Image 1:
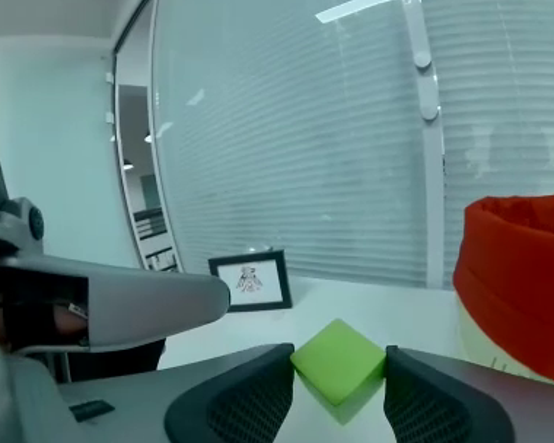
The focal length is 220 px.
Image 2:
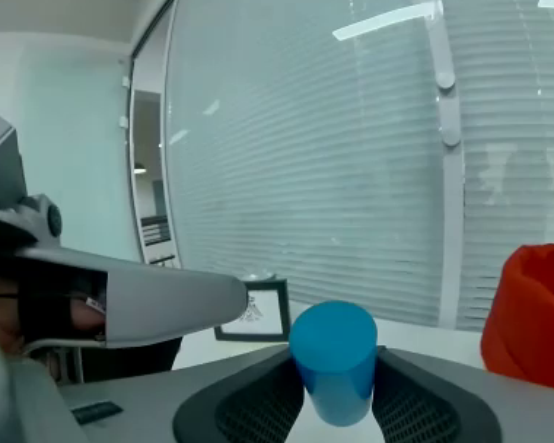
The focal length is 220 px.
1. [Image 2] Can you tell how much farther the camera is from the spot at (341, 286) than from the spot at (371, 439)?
~313 mm
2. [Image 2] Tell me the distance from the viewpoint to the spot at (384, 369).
~75 mm
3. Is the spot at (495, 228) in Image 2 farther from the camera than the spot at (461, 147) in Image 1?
no
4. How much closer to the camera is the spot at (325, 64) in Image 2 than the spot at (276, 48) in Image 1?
71 mm
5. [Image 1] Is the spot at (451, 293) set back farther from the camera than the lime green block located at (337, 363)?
yes
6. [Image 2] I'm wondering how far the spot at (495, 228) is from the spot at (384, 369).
~340 mm
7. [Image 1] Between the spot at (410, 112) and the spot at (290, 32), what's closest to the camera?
the spot at (410, 112)
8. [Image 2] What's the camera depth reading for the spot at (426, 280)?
~330 mm
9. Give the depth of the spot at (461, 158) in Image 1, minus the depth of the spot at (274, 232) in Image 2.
-297 mm
